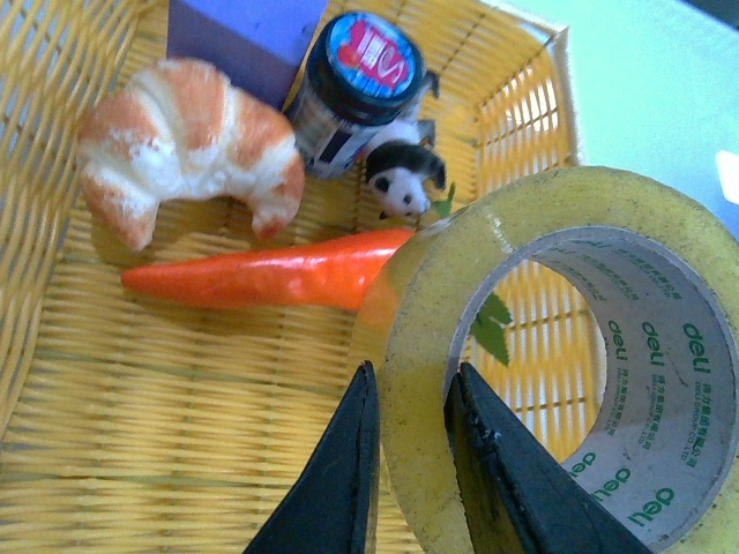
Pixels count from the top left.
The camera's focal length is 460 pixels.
**Where along the depth axis is the purple box located at x=248, y=35, counting from the camera? Reply in plain English.**
7.7 inches or so.

**How far away does the tape located at x=554, y=369 sit from the point where this was shot? Reply in plain English.**
About 9.3 inches from the camera.

**Range to the croissant located at x=191, y=143? Reply in plain English.**
The depth is 7.5 inches.

**Say how far the orange carrot located at x=267, y=278 is from the croissant located at x=191, y=143. Reply in plain English.**
It comes to 2.5 inches.

**I need the actual distance from the tape located at x=554, y=369 to the purple box located at x=248, y=35, not the on-screen one. Reply in plain English.**
Just about 8.4 inches.

